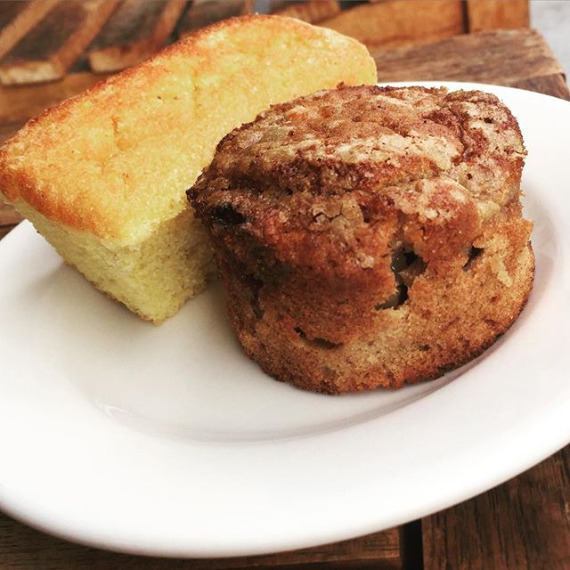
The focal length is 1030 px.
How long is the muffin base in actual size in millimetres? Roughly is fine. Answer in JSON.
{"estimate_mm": 67}
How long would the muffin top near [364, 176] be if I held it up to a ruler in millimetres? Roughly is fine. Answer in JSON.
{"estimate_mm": 76}
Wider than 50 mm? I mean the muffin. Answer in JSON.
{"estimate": true}
